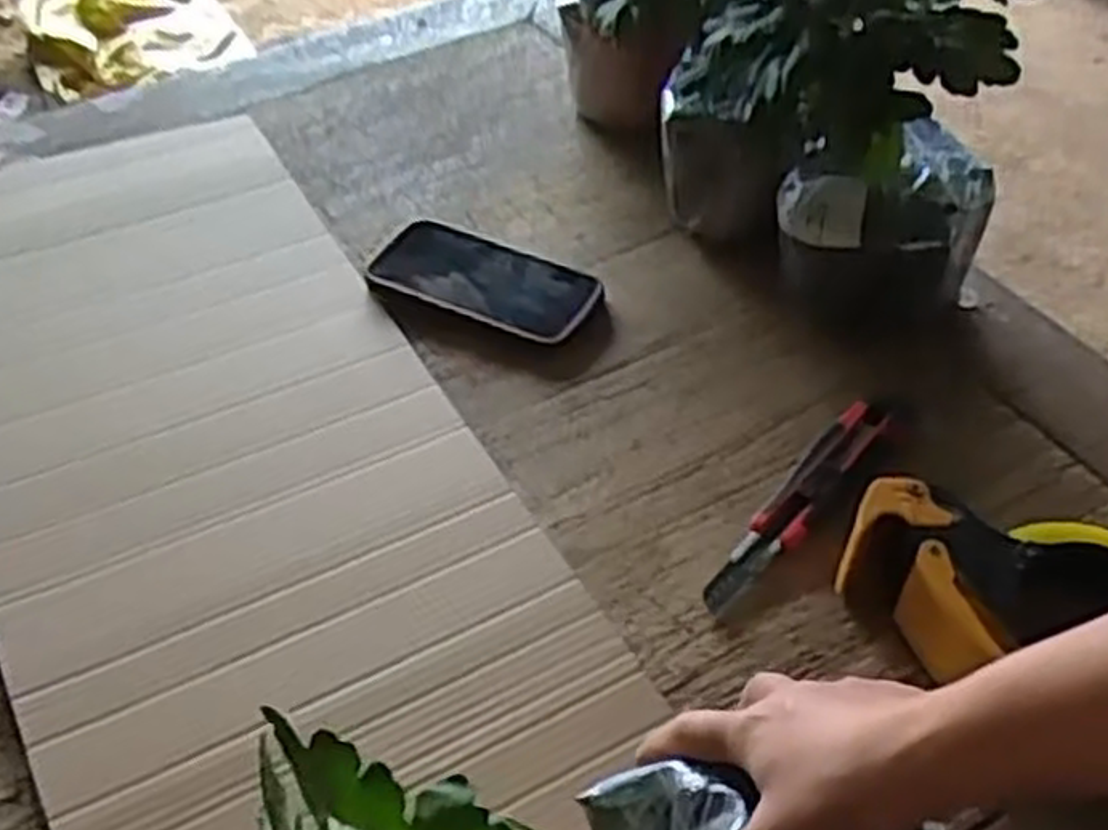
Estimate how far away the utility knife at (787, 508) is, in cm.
67.1
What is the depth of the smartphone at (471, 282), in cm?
81.4
